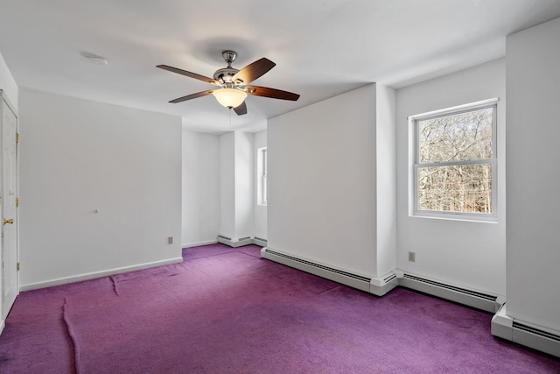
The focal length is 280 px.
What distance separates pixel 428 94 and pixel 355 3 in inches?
75.0

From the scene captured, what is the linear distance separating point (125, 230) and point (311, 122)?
10.5 feet

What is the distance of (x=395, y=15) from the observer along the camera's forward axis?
198cm

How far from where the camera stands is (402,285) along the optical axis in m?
3.49

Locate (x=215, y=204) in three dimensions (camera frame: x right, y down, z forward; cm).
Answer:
(-145, 39, 627)

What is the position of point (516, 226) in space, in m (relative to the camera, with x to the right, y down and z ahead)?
(1.92, 0.32, 2.26)

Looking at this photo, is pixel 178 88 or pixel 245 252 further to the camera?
pixel 245 252

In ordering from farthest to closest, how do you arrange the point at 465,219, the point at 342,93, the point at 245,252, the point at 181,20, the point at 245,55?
the point at 245,252 → the point at 342,93 → the point at 465,219 → the point at 245,55 → the point at 181,20

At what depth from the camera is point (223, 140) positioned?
20.4 ft

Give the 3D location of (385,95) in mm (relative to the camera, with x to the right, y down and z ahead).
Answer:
(1297, -1130, 3418)

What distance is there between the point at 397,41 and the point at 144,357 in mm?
3237

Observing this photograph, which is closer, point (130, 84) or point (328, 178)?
point (130, 84)

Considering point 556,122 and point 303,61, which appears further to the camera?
point 303,61

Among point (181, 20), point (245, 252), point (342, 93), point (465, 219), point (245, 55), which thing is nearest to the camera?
point (181, 20)

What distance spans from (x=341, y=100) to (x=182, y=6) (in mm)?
2336

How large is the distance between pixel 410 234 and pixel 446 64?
76.6 inches

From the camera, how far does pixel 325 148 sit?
390 centimetres

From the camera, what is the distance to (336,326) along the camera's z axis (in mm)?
2564

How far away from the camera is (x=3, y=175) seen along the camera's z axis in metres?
2.58

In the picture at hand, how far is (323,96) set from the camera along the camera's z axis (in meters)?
3.76

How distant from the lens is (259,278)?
3.88 metres

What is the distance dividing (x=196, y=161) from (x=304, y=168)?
2.82 m

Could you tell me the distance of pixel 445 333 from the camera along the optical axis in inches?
95.9
